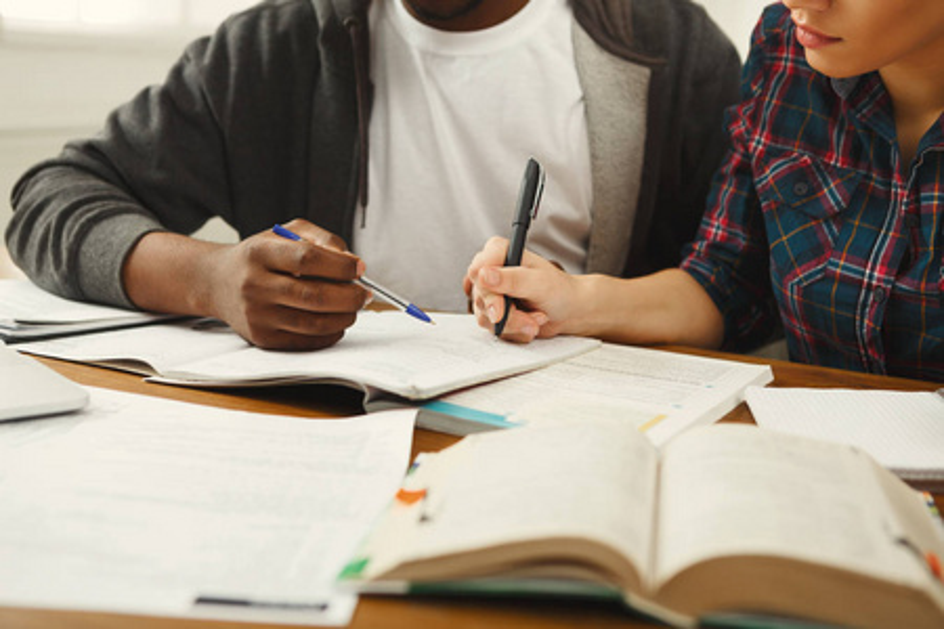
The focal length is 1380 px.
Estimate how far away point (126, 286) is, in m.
0.997
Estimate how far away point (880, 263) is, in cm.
96.8
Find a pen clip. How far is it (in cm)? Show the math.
Position in the image: (531, 191)
Edge pixels: (525, 223), (535, 160)
Apparent size = √((535 − 525)² + (223 − 160)²) = 64 px
True size ≈ 4.4 cm
Distance from the camera = focal length × true size ÷ apparent size = 1380 × 4.4 ÷ 64 = 94.9 cm
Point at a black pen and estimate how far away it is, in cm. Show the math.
Position in the image: (523, 223)
Edge pixels: (498, 334), (535, 160)
Apparent size = √((535 − 498)² + (334 − 160)²) = 178 px
True size ≈ 12.3 cm
Distance from the camera = focal length × true size ÷ apparent size = 1380 × 12.3 ÷ 178 = 95.4 cm
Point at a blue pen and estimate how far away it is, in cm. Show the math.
Position in the image: (370, 284)
Edge pixels: (273, 227), (435, 323)
Apparent size = √((435 − 273)² + (323 − 227)²) = 188 px
True size ≈ 12.5 cm
Distance from the camera = focal length × true size ÷ apparent size = 1380 × 12.5 ÷ 188 = 91.8 cm
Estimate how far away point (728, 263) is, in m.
1.103
